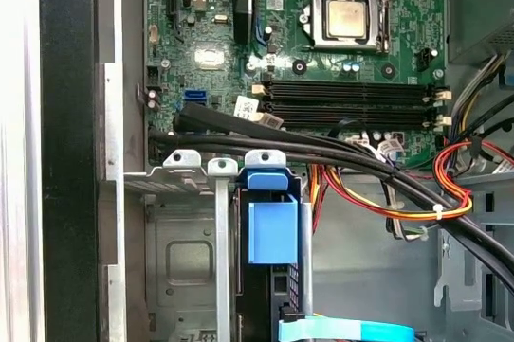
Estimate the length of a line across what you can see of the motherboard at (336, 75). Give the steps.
Physical size: about 24.2 cm
Edges: (146, 75), (444, 75)
Size in pixels = 444 - 146 = 298 px
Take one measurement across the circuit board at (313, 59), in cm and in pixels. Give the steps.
Physical size: about 24.5 cm
Edges: (146, 59), (444, 59)
Size in pixels = 444 - 146 = 298 px
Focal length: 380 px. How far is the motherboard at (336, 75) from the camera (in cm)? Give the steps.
Depth = focal length * physical size / size in pixels = 380 * 24.2 / 298 = 30.9 cm
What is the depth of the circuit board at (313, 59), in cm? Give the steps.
Depth = focal length * physical size / size in pixels = 380 * 24.5 / 298 = 31.2 cm
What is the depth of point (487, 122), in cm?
32.6
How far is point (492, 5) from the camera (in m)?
0.270
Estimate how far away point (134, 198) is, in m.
0.266
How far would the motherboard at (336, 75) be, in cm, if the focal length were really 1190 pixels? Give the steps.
Depth = focal length * physical size / size in pixels = 1190 * 24.2 / 298 = 96.6 cm
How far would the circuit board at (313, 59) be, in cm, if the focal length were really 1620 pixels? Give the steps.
Depth = focal length * physical size / size in pixels = 1620 * 24.5 / 298 = 133.2 cm
